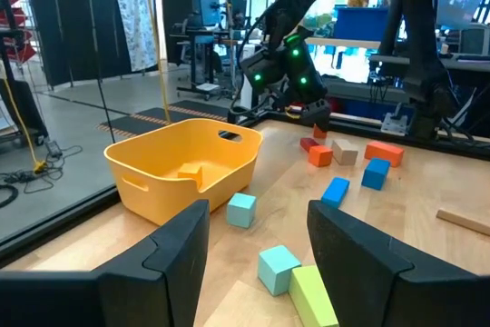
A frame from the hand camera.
(1) Which side of the frame should the yellow tray at 147,158 be slid toward to align with the gripper?
Solution: right
(2) Tell me: does a rightward step of the gripper take it away from the small orange cube at 191,169? Return a boolean.
Solution: true
(3) The small orange cube at 191,169 doesn't move. Which direction in the frame, up or down, does the light-blue cube at 278,262 have to travel to reach it?
Solution: up
